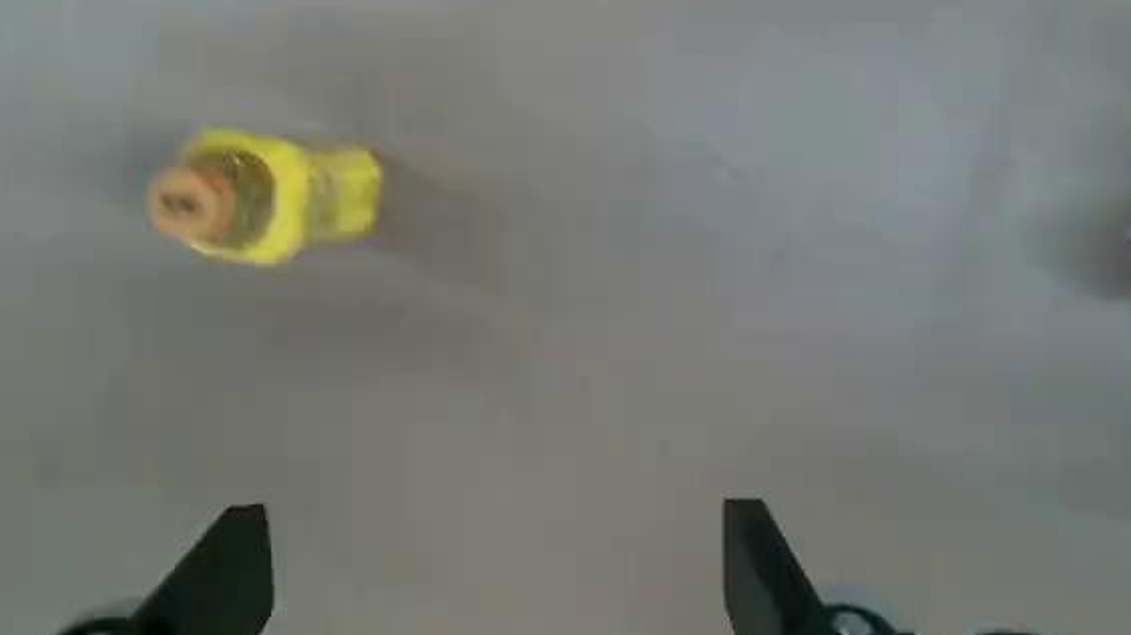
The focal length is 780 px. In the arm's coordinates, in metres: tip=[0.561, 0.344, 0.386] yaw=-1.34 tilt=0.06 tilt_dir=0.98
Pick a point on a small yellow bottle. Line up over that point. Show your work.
Small yellow bottle: at (244, 195)
Going straight down, the gripper lands at: (558, 274)
Gap right in the image ≈ -0.130 m
Gap up in the image ≈ 0.059 m
Image right, in the arm's axes = (cos(yaw), sin(yaw)) = (cos(-1.34), sin(-1.34)) = (0.229, -0.973)
Image up, in the arm's axes = (-sin(yaw), cos(yaw)) = (0.973, 0.229)
Move = gap right * image right + gap up * image up = -0.130 * (0.229, -0.973) + 0.059 * (0.973, 0.229) = (0.028, 0.140) m
New position = tip + move = (0.561, 0.344) + (0.028, 0.140) = (0.589, 0.484) m
Length of the move = sqrt(0.028^2 + 0.140^2) = 0.143 m
Lined up before the move (within 0.02 m)? 0.143 >= 0.02, so no
